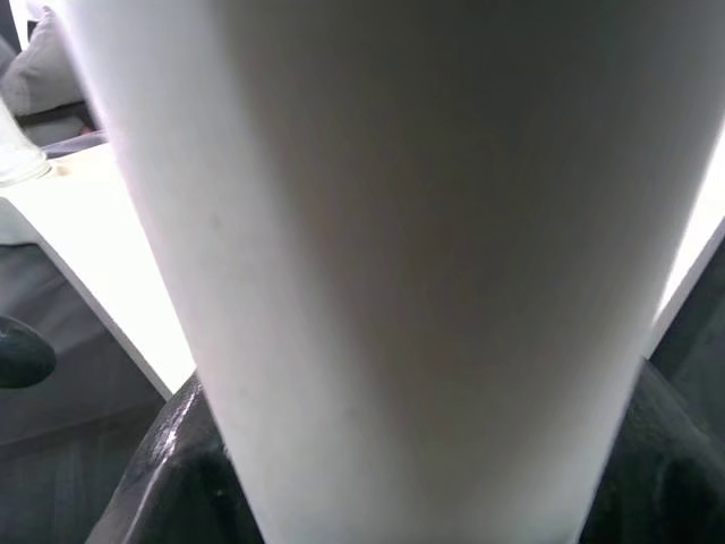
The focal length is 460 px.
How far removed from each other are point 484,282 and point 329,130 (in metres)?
0.021

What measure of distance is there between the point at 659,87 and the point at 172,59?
4.4 centimetres

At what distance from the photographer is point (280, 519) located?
61 millimetres

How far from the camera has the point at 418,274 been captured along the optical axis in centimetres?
4.6

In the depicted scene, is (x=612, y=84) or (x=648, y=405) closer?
(x=612, y=84)

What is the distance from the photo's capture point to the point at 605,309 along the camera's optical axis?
52 mm

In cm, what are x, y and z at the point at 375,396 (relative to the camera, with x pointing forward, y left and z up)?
(5.4, -0.1, -1.5)

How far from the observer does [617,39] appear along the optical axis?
0.038m

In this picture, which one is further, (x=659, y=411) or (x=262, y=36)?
(x=659, y=411)

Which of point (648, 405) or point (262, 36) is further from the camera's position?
point (648, 405)

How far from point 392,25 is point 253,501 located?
0.059m

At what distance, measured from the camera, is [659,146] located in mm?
44

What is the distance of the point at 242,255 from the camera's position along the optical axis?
0.163 ft

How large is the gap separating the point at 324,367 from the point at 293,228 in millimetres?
17

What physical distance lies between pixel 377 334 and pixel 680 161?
0.036m

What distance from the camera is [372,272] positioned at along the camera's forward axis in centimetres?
4.7

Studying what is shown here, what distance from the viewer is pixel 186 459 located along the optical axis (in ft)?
0.192

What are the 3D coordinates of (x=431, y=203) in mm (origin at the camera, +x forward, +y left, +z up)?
(43, -6, 6)

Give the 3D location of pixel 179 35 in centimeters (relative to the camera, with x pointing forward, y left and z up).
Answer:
(4.0, 1.6, 2.0)

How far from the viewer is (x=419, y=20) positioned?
37mm
